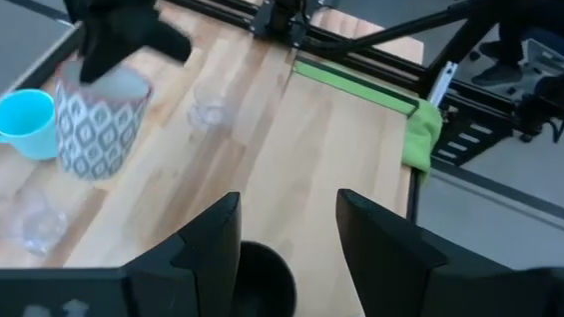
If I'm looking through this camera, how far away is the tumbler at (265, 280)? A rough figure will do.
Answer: about 0.28 metres
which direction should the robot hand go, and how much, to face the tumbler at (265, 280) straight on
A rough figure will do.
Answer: left by 0.00 metres and down by 0.15 metres
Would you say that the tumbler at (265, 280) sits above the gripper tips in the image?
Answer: no
